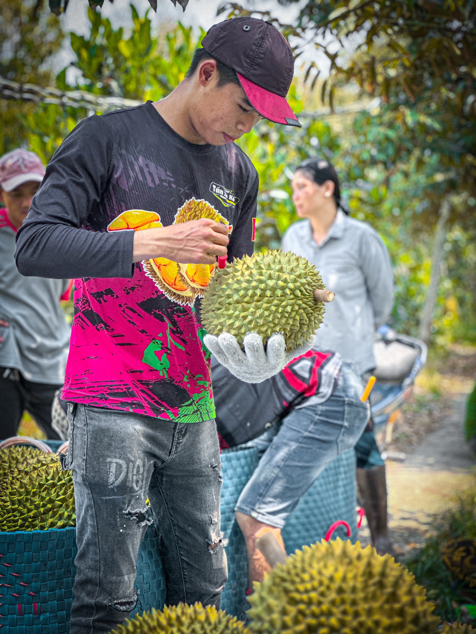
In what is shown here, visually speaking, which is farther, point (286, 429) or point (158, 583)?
point (286, 429)

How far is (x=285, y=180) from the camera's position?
4.84 m

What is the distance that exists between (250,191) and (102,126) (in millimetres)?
499

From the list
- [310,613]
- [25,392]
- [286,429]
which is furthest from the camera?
[25,392]

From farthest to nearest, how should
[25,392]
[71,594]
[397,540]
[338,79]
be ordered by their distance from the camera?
[338,79]
[397,540]
[25,392]
[71,594]

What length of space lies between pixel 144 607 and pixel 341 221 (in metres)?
2.50

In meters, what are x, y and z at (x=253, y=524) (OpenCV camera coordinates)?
(0.05, 0.70, 1.96)

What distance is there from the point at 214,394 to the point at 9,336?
1.28m

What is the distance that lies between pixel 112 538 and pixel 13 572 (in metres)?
0.37

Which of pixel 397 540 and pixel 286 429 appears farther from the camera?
pixel 397 540

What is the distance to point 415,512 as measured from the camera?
13.4ft

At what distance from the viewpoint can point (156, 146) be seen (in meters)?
1.41

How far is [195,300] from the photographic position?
1.54m

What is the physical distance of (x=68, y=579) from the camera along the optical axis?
1.54 metres

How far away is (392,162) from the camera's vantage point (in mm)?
5281

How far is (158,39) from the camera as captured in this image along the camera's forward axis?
5.61 metres

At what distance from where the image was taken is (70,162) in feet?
4.18

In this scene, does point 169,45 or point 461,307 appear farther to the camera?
point 461,307

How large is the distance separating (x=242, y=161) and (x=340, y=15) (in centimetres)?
127

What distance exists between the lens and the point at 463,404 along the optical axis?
25.1 ft

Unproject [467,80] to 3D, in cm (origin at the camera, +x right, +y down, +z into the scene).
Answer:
(115, -118, 289)

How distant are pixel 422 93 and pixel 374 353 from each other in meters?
1.73

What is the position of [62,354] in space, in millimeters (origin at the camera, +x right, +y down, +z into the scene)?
(-933, 199, 3070)
